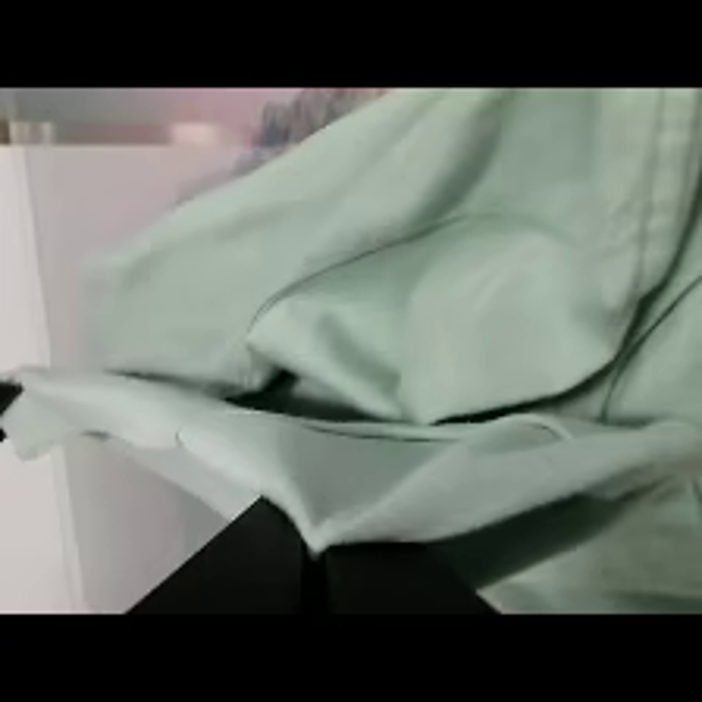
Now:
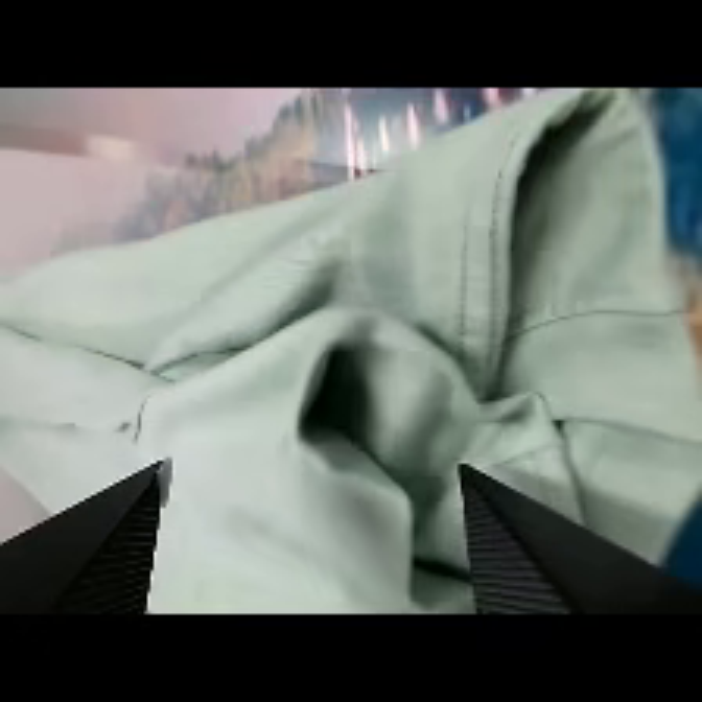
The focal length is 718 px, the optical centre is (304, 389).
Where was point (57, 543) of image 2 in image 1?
on the gripper
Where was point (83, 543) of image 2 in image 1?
on the gripper
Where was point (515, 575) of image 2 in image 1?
on the gripper
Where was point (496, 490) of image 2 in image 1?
on the gripper
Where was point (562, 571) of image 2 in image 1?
on the gripper
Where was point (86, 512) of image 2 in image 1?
on the gripper
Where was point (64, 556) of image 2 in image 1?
on the gripper
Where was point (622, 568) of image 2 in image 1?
on the gripper
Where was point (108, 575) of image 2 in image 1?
on the gripper
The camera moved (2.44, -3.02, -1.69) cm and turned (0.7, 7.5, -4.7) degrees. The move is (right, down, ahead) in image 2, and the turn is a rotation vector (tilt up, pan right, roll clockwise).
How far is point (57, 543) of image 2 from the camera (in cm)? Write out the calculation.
In image 1: it moves with the camera, so can't triangulate
Estimated depth ≈ 14.2 cm
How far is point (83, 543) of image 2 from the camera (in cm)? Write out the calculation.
In image 1: it moves with the camera, so can't triangulate
Estimated depth ≈ 14.4 cm
